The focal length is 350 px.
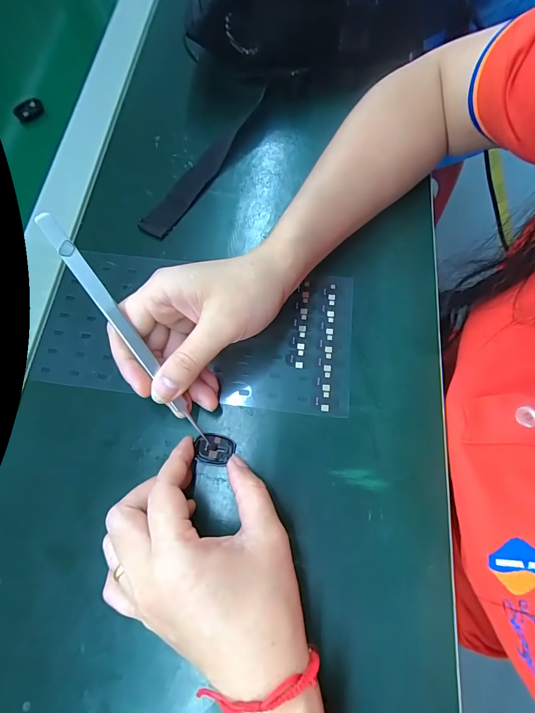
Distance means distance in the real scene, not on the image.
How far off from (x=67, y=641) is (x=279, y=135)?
1.378 feet

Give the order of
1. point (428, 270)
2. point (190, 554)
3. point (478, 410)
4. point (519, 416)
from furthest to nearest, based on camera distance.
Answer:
point (428, 270) > point (478, 410) > point (519, 416) > point (190, 554)

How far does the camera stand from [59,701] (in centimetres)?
19.7

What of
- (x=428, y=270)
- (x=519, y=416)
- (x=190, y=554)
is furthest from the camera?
(x=428, y=270)

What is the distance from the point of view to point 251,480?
0.212m

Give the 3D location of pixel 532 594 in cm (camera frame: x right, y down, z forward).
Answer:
(12.5, 11.2, 16.7)

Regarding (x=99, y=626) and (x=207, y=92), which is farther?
(x=207, y=92)

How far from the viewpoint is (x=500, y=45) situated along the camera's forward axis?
0.219 m

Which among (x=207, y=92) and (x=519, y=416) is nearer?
(x=519, y=416)

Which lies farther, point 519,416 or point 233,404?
point 233,404

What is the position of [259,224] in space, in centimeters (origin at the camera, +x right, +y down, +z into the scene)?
(-0.7, -11.3, 30.4)

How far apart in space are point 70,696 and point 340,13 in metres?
0.562

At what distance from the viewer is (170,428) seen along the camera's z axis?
0.809 ft

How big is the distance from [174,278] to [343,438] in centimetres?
15.1

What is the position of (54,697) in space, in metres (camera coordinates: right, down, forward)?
(-0.119, 0.191, 0.198)

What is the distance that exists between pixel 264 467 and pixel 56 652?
158mm

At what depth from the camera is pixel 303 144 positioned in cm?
33.8

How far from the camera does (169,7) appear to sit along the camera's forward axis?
0.303 metres

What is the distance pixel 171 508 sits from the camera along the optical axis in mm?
182

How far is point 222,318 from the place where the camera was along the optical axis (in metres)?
0.199

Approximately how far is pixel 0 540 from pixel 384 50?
53.2cm

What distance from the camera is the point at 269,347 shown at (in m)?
0.265

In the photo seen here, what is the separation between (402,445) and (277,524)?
103 millimetres
